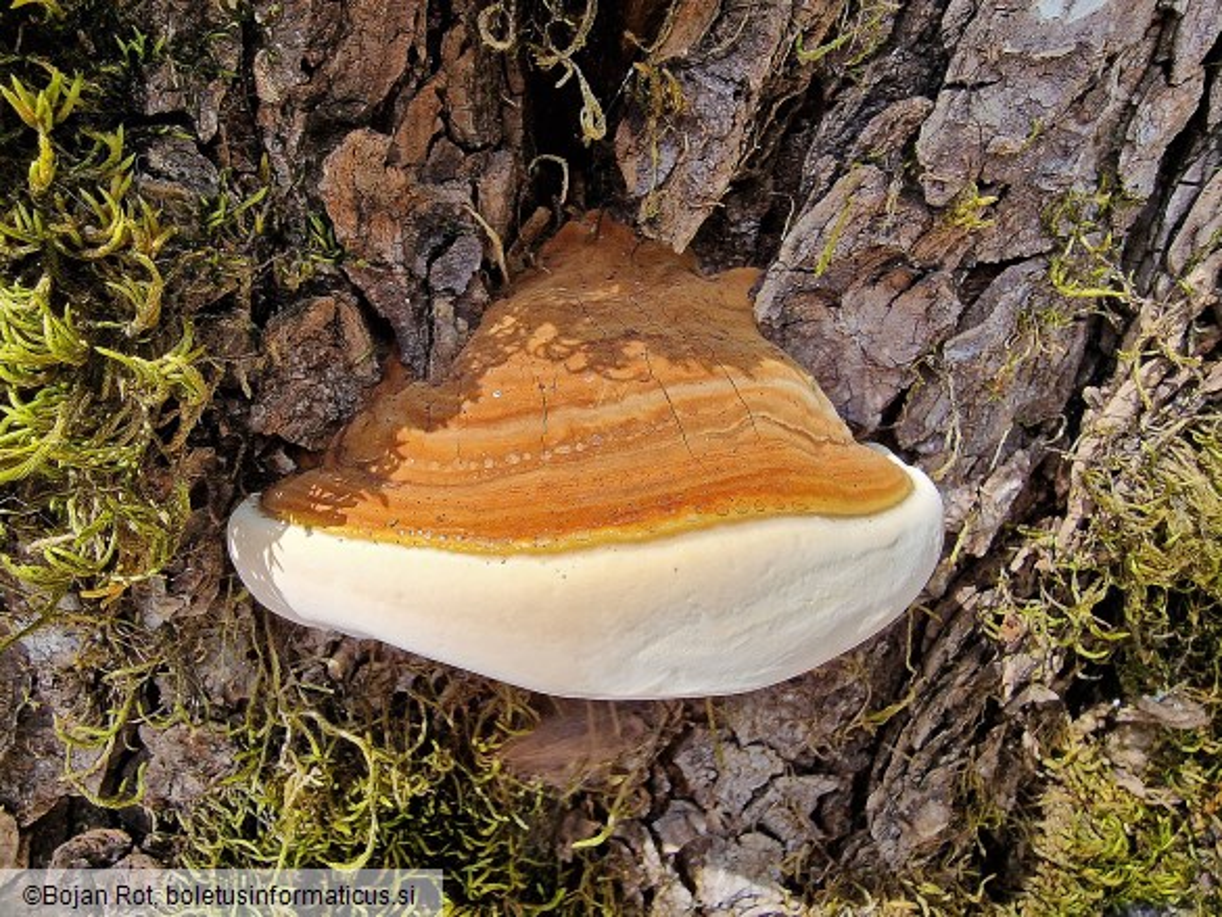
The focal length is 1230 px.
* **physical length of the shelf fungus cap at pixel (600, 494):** 0.116 m.
